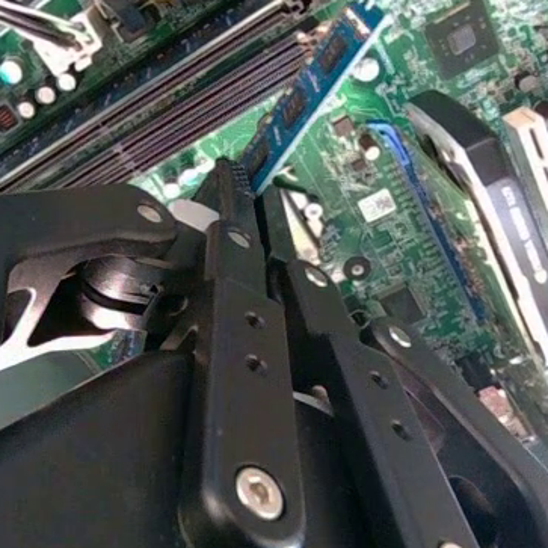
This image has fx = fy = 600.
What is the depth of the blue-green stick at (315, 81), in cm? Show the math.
Actual size ~ 5.4 cm
Edge pixels: (247, 174), (374, 3)
Size in pixels = sqrt((374 - 247)**2 + (174 - 3)**2) = 213 px
Depth = focal length * actual size / size in pixels = 600 * 5.4 / 213 = 15.2 cm
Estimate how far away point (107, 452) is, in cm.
7.0
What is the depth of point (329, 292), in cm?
12.5
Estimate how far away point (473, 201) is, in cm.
16.6
